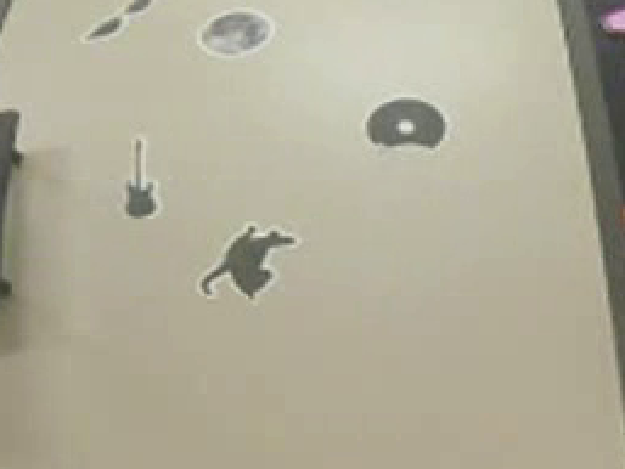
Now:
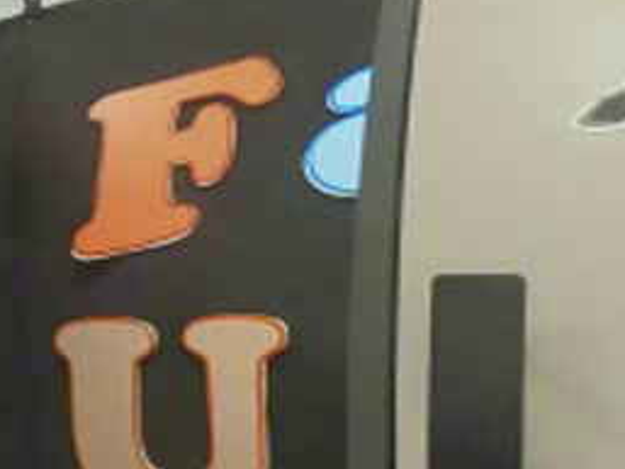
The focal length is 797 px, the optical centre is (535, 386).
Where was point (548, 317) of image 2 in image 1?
[38, 139]
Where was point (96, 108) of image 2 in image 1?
out of view
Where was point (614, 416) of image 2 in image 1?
[79, 195]
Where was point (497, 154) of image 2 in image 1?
[36, 58]
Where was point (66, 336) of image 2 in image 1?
out of view
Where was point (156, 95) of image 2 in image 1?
out of view
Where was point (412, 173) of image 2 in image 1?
out of view
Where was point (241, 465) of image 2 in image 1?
out of view
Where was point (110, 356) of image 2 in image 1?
out of view
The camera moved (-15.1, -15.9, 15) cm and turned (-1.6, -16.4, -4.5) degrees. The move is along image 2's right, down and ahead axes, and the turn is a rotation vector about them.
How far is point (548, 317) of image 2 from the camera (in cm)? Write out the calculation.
Same point in image 1: (38, 139)
Lens distortion: too large to triangulate
Depth ≈ 28.0 cm
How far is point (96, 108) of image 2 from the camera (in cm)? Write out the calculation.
Same point in image 1: out of view, so can't triangulate
Depth ≈ 84.2 cm
